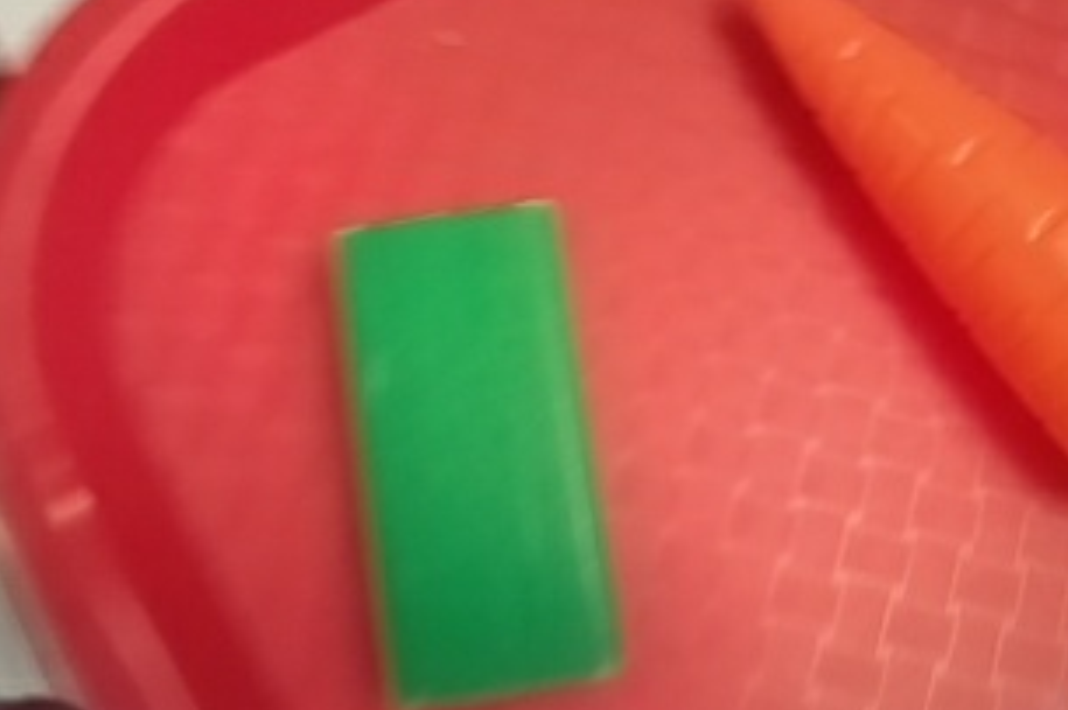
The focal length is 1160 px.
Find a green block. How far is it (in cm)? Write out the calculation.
Position in the image: (481, 498)
Edge pixels: (438, 219), (509, 693)
Apparent size = sqrt((509 - 438)^2 + (693 - 219)^2) = 479 px
Actual size ≈ 6.1 cm
Depth = focal length * actual size / apparent size = 1160 * 6.1 / 479 = 14.8 cm
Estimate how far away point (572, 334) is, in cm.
15.2
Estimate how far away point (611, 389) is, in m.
0.164
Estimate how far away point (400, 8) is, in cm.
17.2
